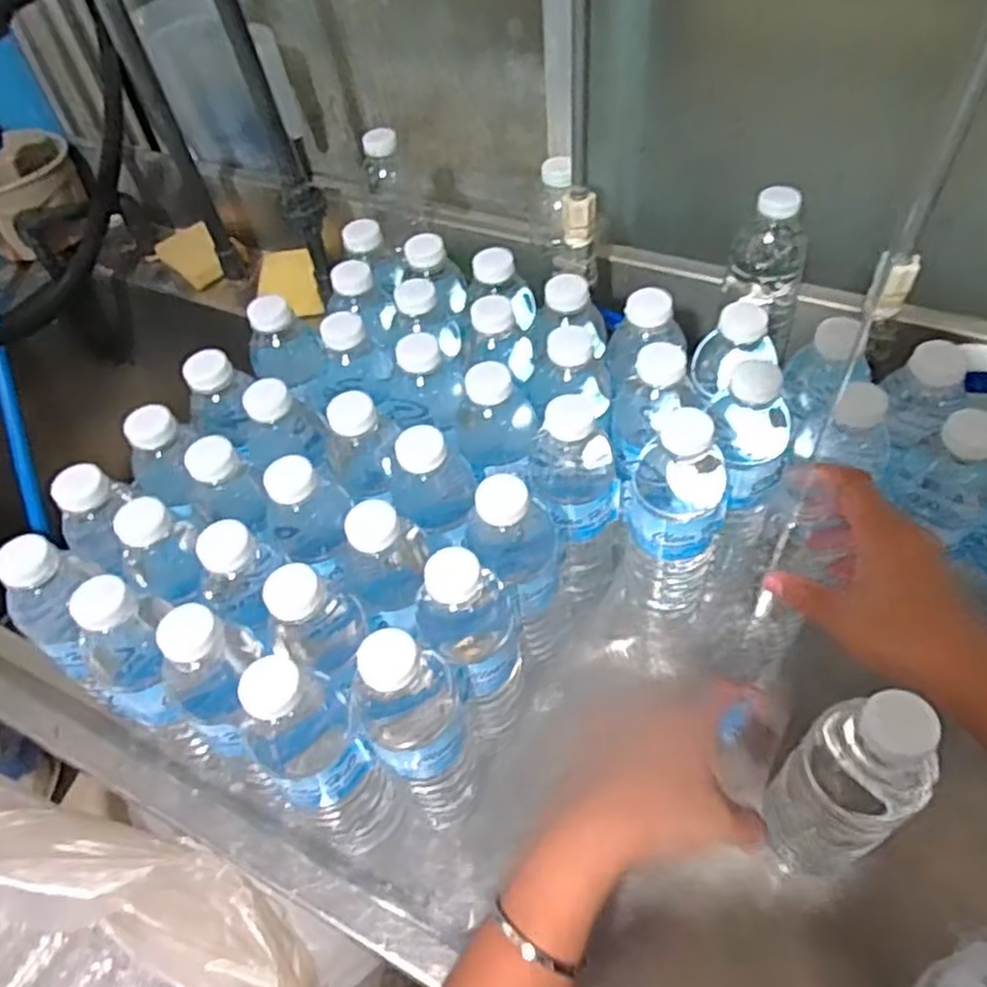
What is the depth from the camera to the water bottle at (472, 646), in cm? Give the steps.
Opposite edges: (428, 559), (519, 711)
Real span across the view: about 11.4 cm
Span in pixels = sqrt((519 - 428)^2 + (711 - 559)^2) = 177 px
Focal length: about 740 px
Depth = focal length * real span / span in pixels = 740 * 11.4 / 177 = 47.7 cm
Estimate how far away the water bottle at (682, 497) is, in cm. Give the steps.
Opposite edges: (677, 408), (675, 612)
Real span across the view: about 14.2 cm
Span in pixels = sqrt((677 - 675)^2 + (612 - 408)^2) = 204 px
Depth = focal length * real span / span in pixels = 740 * 14.2 / 204 = 51.5 cm
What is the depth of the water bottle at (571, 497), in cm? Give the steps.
Opposite edges: (547, 404), (609, 580)
Real span across the view: about 13.7 cm
Span in pixels = sqrt((609 - 547)^2 + (580 - 404)^2) = 187 px
Depth = focal length * real span / span in pixels = 740 * 13.7 / 187 = 54.2 cm
